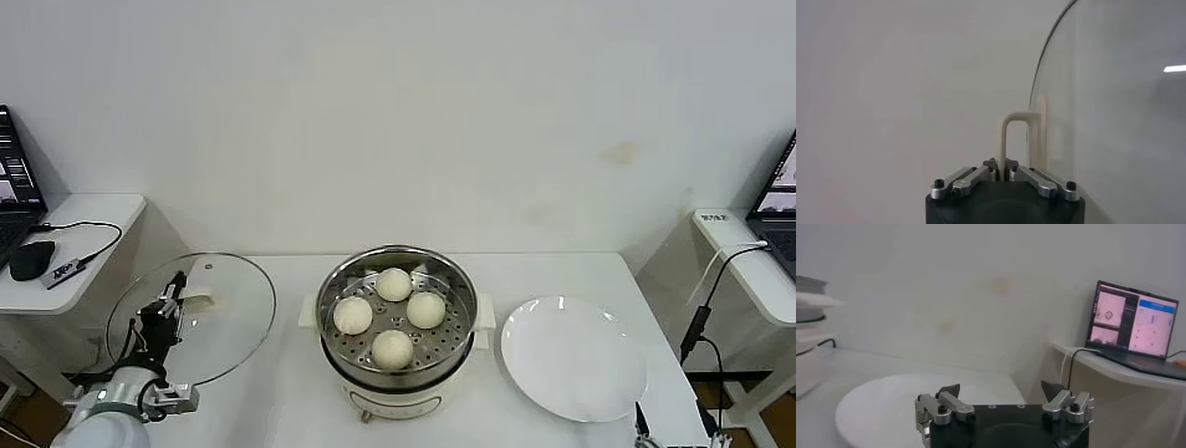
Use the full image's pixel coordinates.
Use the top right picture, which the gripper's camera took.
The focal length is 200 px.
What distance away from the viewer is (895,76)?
54.5 cm

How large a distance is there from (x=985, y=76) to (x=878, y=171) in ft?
1.371

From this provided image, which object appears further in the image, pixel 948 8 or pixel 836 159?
pixel 836 159

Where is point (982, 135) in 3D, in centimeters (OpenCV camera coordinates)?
(-2.5, 6.2, 55.9)

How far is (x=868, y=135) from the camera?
569 millimetres

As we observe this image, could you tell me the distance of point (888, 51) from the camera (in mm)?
537

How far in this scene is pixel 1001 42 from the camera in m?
0.525

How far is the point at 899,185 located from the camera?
58.6 cm

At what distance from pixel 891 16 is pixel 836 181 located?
50.1cm

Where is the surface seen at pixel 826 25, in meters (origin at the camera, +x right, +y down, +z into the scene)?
(-0.446, -0.234, 0.534)

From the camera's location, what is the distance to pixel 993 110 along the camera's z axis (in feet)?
1.801

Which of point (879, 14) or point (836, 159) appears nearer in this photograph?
point (879, 14)

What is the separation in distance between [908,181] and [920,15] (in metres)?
0.464

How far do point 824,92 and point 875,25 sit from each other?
0.239 metres

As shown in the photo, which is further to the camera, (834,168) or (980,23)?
(834,168)

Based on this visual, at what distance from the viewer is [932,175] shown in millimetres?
578

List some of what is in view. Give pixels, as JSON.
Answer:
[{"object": "glass", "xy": [1113, 121]}]

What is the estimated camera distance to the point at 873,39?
21.04 inches
